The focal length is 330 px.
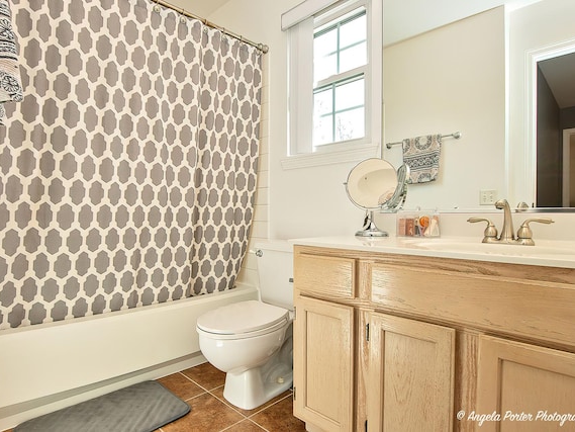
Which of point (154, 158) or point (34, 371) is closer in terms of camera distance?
point (34, 371)

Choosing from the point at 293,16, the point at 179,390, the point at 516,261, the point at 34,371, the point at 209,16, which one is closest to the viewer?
the point at 516,261

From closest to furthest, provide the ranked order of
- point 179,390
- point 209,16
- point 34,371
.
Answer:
point 34,371 < point 179,390 < point 209,16

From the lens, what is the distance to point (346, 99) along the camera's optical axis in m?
2.01

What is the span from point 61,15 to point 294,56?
132 centimetres

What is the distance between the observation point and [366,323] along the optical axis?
1184mm

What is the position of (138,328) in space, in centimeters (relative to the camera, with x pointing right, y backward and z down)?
(-80, -177, 60)

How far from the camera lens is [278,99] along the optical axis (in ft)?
7.65

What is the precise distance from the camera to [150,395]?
5.63 ft

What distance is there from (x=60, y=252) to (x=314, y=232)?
53.4 inches

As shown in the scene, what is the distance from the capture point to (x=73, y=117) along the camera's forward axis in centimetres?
162

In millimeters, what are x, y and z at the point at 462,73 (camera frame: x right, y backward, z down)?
(779, -1507, -636)

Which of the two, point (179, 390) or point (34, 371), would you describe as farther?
point (179, 390)

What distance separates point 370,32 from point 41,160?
1.78 meters

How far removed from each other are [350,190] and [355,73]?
760mm

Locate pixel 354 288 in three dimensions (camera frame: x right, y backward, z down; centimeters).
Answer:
(24, -122, 27)

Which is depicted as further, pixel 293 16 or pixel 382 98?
pixel 293 16

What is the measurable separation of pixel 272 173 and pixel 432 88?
115 centimetres

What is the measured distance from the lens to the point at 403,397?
3.51ft

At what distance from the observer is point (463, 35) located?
1507 millimetres

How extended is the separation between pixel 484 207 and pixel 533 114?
0.39 metres

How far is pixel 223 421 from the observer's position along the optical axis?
154cm

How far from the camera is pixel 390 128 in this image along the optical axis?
1.72 m
